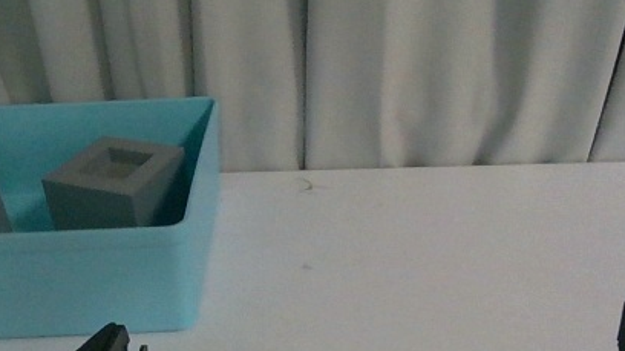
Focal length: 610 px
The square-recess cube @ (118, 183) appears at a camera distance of 50 cm.
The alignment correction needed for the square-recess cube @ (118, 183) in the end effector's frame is 16 cm to the left and 18 cm down.
